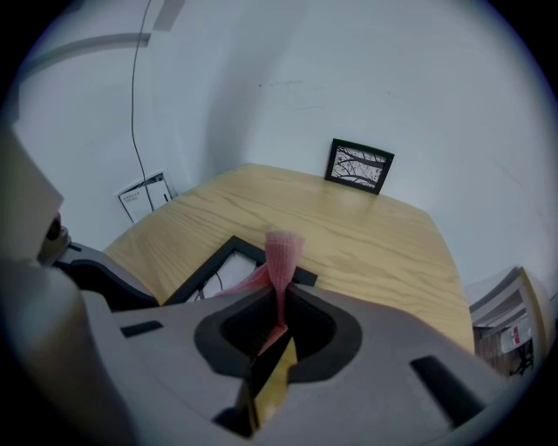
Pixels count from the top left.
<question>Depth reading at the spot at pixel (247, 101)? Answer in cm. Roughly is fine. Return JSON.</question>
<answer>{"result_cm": 31}</answer>
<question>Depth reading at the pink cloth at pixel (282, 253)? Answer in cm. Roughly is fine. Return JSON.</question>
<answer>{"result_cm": 10}</answer>
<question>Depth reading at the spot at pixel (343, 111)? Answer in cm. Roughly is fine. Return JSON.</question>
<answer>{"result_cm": 23}</answer>
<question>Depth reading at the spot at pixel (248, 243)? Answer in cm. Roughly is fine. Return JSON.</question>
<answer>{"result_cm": 15}</answer>
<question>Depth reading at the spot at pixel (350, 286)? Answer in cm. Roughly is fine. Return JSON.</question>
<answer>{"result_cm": 13}</answer>
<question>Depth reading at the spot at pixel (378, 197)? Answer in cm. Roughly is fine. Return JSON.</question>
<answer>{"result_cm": 28}</answer>
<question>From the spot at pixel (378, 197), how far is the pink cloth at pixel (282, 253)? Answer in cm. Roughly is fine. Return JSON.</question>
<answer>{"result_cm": 31}</answer>
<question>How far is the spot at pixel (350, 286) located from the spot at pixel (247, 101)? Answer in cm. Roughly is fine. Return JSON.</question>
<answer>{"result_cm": 49}</answer>
